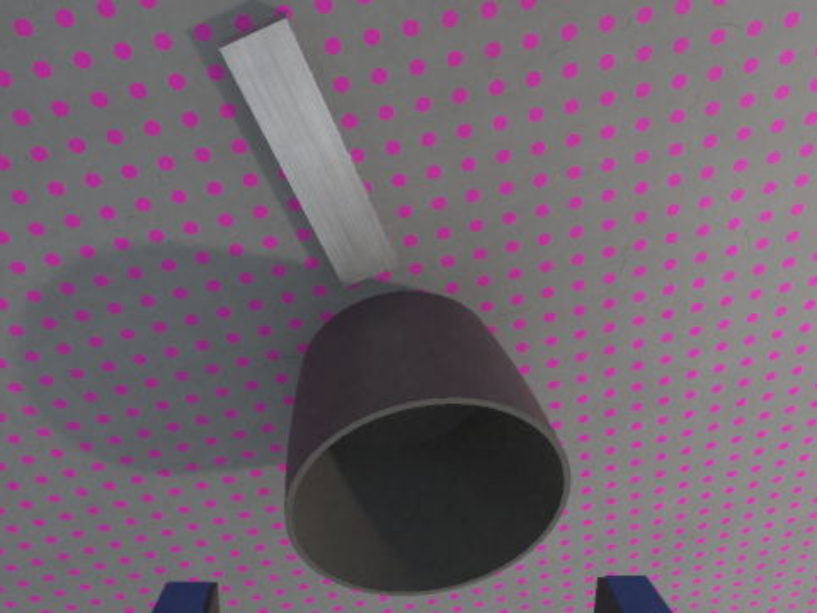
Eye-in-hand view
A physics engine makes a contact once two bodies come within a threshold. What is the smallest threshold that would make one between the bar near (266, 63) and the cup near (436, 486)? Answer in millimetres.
12 millimetres
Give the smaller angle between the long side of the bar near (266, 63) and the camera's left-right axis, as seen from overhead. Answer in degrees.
70°
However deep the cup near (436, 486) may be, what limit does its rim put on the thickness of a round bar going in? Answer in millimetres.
92 millimetres
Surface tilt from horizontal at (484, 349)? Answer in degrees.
83°
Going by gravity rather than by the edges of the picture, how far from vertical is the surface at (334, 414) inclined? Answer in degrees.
3°
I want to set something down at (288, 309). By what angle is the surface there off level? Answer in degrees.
0°
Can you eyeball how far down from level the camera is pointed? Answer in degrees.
54°
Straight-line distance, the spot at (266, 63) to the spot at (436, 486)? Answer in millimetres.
180 millimetres
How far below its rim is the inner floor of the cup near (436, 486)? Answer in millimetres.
67 millimetres
